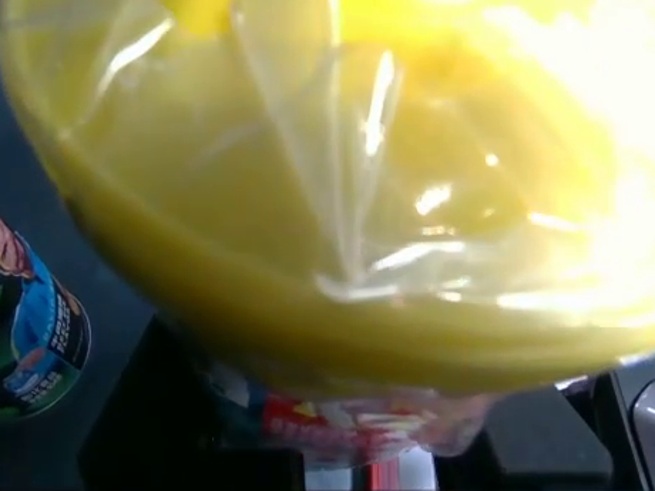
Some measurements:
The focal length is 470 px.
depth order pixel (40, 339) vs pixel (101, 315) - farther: Pixel (101, 315).
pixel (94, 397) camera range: 20.4 centimeters.
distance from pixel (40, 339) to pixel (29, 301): 2.0 centimeters.
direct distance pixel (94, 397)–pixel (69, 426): 1.6 centimeters.
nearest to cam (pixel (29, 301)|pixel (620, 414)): Pixel (29, 301).
